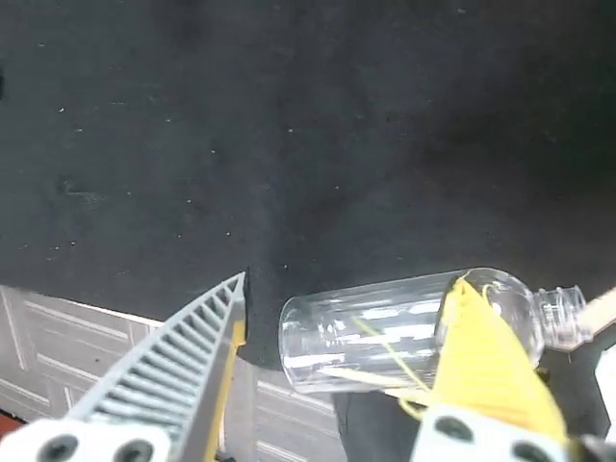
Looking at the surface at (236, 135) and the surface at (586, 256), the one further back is the surface at (236, 135).
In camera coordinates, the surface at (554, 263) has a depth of 17.5 cm.
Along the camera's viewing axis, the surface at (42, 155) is 29.5 cm out.
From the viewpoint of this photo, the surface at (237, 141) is 21.4 cm away.
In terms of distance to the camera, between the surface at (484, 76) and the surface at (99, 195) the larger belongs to the surface at (99, 195).
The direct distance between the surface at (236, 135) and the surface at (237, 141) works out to 0.3 cm.
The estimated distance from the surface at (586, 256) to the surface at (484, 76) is 8.0 cm.
